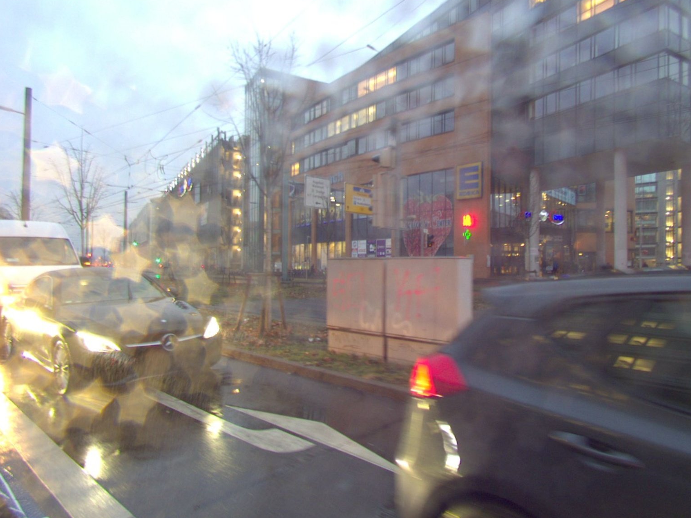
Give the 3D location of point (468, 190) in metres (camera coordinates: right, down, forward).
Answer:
(10.86, -5.88, 39.48)

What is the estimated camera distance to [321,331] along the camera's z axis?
10696mm

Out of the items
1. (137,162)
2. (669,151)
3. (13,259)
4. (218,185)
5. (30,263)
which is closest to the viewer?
(30,263)

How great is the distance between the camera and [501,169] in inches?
1618

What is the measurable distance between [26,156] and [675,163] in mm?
44507

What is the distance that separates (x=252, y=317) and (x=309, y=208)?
17.2 m

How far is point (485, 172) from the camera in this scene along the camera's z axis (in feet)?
127

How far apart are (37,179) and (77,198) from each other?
8130 mm

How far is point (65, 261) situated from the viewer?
11112 mm

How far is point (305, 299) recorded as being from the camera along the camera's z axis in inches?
887

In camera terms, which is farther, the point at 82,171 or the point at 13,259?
the point at 82,171

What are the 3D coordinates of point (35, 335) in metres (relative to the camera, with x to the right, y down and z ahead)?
(-3.70, 0.90, 5.54)

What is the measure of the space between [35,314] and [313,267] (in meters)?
48.8

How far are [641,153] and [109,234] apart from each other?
58438mm

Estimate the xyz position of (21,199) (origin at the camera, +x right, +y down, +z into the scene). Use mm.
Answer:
(-17522, -3126, 25060)

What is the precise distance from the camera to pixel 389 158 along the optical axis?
31.2 ft

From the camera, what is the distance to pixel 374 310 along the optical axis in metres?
6.40

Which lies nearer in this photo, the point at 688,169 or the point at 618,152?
the point at 618,152

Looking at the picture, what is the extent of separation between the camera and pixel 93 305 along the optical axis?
7.56 m

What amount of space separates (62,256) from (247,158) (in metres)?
6.96

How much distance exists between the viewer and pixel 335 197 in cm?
3310

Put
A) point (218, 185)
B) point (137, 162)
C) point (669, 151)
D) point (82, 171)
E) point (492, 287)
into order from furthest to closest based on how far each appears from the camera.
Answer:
point (218, 185), point (669, 151), point (137, 162), point (82, 171), point (492, 287)
